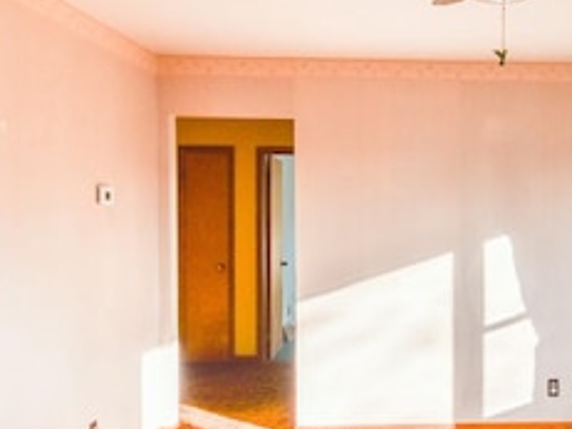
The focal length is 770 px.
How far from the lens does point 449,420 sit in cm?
482

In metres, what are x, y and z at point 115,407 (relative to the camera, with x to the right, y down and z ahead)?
(-0.91, 1.08, 4.47)

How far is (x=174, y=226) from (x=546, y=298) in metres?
2.47

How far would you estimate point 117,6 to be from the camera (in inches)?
162

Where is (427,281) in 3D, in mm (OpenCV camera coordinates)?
(914, 429, 4901)

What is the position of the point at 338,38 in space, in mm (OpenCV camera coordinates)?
(319, -975, 4484)

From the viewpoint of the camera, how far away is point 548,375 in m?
4.75

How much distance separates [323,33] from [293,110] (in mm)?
784

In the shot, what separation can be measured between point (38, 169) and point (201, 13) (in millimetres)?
1112

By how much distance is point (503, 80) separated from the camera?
4.88 meters

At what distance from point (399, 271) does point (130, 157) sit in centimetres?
173

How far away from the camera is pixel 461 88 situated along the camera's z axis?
493 centimetres

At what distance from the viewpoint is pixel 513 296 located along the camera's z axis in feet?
15.7

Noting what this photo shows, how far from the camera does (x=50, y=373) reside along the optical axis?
3812mm

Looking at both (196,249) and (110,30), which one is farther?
(196,249)

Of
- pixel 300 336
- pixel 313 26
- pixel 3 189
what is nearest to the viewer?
pixel 3 189

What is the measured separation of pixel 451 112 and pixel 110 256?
7.28ft

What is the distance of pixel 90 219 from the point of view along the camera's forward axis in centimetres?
426

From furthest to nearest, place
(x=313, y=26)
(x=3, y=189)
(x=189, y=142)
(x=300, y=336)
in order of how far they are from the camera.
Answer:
1. (x=189, y=142)
2. (x=300, y=336)
3. (x=313, y=26)
4. (x=3, y=189)

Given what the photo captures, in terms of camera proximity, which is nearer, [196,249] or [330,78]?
[330,78]

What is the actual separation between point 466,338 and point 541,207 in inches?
38.6

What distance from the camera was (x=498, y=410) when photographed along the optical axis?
4780 millimetres
